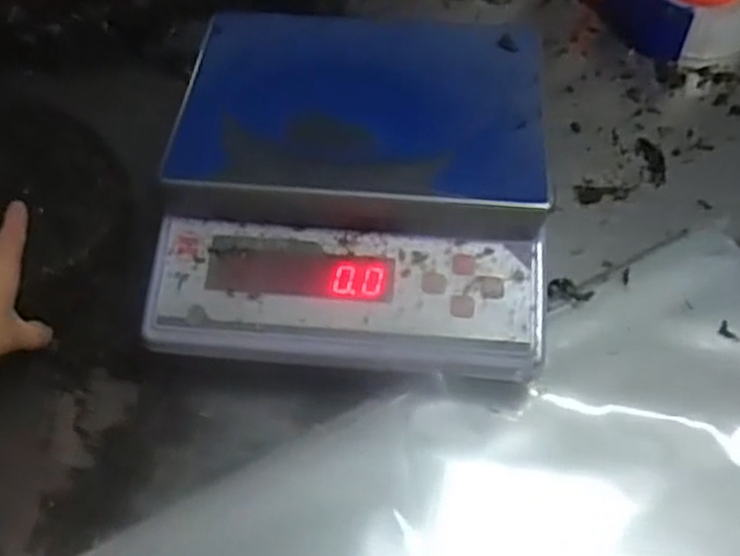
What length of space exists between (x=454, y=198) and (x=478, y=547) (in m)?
0.23

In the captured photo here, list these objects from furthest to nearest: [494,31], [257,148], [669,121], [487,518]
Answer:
[669,121]
[494,31]
[257,148]
[487,518]

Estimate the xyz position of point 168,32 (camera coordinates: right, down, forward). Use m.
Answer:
(-0.209, -0.255, 0.839)

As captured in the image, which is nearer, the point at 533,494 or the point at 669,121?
the point at 533,494

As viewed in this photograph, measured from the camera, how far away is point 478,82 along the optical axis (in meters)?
0.63

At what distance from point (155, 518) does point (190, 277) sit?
0.16m

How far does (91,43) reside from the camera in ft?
2.63

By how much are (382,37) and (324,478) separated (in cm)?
36.2

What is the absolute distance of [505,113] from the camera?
0.60m

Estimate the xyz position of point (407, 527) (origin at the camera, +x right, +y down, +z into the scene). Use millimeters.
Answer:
(24, 158, 513)

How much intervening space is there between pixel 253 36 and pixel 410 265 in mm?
253

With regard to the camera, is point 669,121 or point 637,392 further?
point 669,121

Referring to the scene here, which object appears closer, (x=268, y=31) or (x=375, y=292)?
(x=375, y=292)

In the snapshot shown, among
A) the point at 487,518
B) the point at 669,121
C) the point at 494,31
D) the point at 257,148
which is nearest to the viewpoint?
the point at 487,518

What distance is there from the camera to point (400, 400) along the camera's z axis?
56.6cm

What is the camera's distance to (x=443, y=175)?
1.838 ft

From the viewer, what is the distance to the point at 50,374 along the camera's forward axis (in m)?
0.59

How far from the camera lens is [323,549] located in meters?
0.51

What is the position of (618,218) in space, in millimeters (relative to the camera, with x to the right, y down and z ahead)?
(212, -50, 693)

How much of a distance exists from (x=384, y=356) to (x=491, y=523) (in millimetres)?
129

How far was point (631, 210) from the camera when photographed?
0.70m

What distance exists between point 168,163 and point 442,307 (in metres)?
0.22

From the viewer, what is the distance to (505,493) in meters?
0.53
